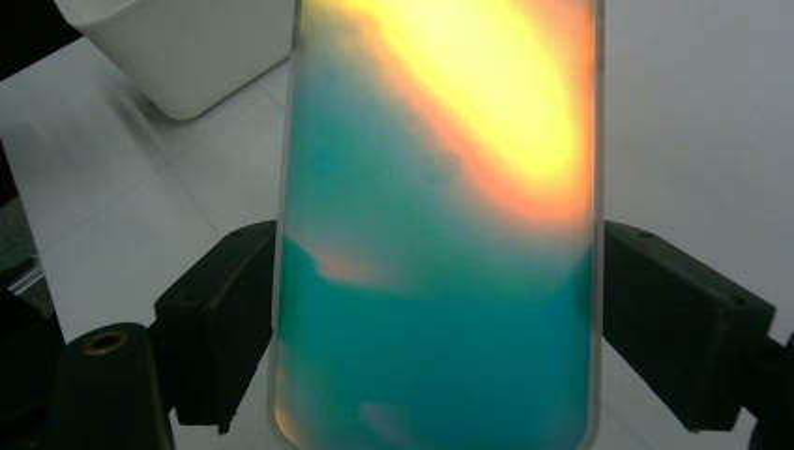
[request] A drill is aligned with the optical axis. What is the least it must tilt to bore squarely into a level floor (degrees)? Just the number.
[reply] 31
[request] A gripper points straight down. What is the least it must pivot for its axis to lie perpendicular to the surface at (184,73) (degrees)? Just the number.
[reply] 88
